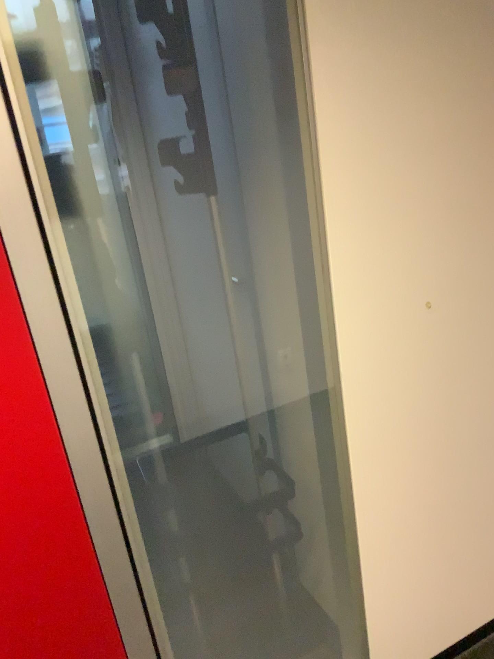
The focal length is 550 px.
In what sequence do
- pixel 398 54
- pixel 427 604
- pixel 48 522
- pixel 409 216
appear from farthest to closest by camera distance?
1. pixel 427 604
2. pixel 409 216
3. pixel 398 54
4. pixel 48 522

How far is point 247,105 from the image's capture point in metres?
1.25

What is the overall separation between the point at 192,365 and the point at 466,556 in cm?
137

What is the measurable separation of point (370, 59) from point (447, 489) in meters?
0.98

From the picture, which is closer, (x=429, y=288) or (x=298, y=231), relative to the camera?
(x=298, y=231)

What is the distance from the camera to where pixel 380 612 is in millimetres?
1319

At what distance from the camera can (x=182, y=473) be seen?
259cm

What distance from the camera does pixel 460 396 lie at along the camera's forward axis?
1.26m

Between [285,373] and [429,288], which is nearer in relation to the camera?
[429,288]

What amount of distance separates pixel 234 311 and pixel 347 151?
837mm

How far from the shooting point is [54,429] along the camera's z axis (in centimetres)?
87

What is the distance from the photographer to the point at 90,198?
1.03 meters

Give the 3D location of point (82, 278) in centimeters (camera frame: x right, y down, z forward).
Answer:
(-32, -9, 105)

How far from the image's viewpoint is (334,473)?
1.19 metres

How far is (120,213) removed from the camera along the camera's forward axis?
241cm

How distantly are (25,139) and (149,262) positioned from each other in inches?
69.0

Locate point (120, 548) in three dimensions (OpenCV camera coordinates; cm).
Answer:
(-22, 40, 97)

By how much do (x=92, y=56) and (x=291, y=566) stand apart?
2174 mm

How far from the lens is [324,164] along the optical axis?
97 centimetres

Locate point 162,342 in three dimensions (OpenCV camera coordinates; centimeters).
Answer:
(-41, 10, 267)

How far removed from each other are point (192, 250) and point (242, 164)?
754 millimetres

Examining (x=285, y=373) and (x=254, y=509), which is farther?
(x=254, y=509)

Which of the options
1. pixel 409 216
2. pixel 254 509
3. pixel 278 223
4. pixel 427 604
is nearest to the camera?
pixel 409 216
